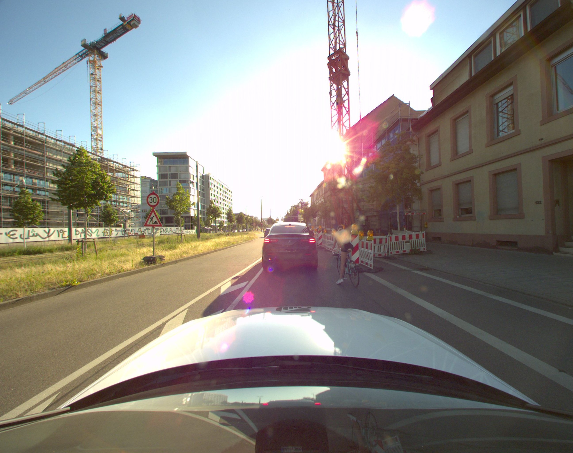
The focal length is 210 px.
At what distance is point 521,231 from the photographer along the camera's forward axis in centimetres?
918

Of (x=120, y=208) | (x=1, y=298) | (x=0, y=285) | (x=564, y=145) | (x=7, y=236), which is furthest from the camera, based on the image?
(x=120, y=208)

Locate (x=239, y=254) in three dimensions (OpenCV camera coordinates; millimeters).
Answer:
(-2933, 1638, 12208)

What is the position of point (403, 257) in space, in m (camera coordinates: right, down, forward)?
(5.30, 1.51, 10.07)

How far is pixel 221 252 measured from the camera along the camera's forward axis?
13.3 meters

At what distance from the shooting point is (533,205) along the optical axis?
8711 mm

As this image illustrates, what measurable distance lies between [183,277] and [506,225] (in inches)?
537

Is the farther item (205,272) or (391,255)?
(391,255)

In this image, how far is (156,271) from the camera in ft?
25.5

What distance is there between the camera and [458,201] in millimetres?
12567

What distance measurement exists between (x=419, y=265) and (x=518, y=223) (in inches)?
207

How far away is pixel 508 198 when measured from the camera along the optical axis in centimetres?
983

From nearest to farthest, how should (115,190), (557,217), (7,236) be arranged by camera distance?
(557,217), (115,190), (7,236)

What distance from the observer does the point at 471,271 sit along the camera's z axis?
6.70 metres

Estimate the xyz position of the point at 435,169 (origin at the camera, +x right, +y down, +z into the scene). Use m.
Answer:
(9.63, -3.68, 14.24)

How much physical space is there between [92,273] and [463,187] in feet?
57.0

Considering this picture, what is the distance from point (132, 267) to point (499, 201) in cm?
1597

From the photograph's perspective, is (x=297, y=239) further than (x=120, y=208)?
No

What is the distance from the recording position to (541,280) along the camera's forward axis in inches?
211

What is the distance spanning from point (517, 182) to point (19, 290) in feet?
55.5

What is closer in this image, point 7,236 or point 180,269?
point 180,269

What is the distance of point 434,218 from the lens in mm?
14408

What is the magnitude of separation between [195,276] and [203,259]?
3722mm
